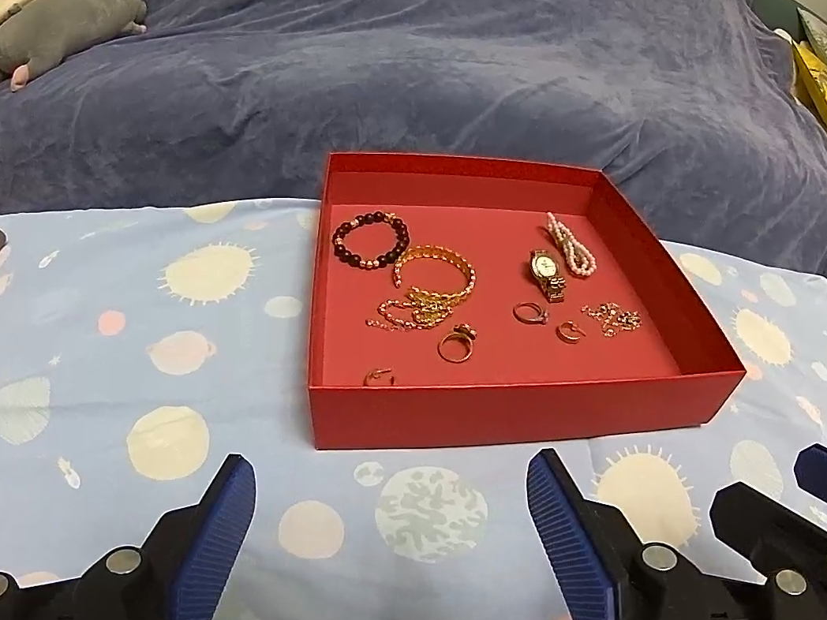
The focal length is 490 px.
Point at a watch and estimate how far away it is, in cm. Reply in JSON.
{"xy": [546, 274], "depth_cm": 33.6}
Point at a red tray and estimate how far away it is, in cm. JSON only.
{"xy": [529, 387], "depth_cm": 21.3}
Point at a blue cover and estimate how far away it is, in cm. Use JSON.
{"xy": [327, 6], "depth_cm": 91.0}
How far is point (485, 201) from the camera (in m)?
0.406
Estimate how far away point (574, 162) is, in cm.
75.8
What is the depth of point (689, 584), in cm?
6.3
